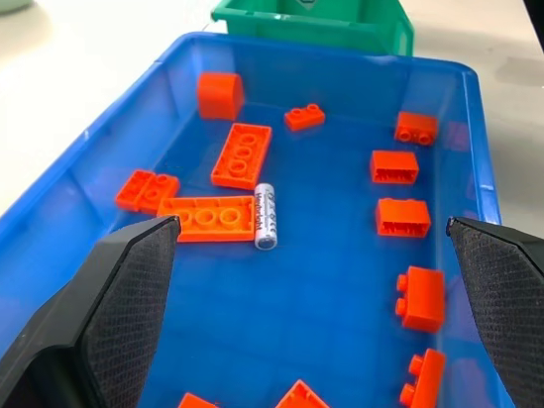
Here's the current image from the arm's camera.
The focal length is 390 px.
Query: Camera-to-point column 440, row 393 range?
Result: around 17.6 cm
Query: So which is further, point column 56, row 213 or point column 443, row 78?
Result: point column 443, row 78
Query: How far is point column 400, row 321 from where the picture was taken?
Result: around 20.6 cm
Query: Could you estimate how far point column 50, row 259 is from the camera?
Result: around 20.7 cm
